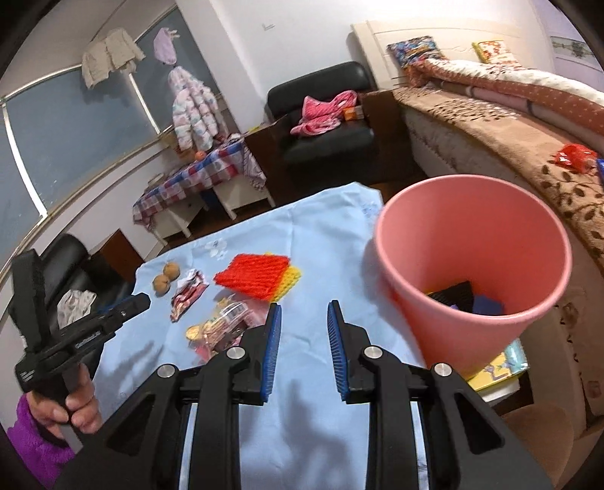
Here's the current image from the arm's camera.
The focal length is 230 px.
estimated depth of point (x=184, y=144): 146 centimetres
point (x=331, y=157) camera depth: 123 centimetres
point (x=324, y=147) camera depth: 122 centimetres
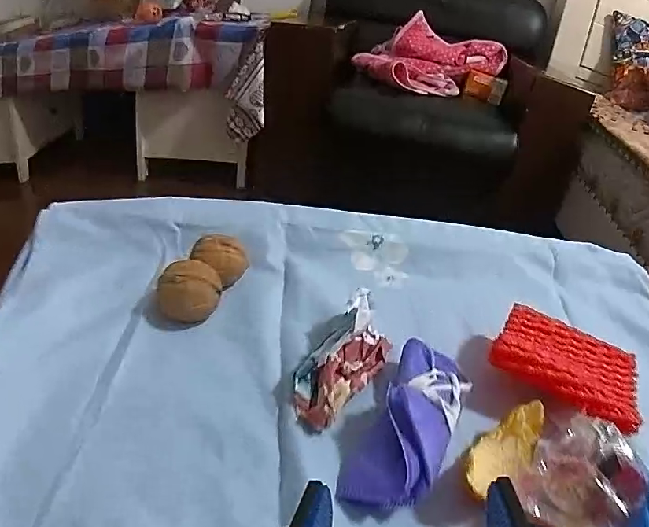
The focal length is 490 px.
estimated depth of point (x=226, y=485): 19 centimetres
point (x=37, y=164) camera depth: 166 centimetres
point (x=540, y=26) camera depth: 154 centimetres
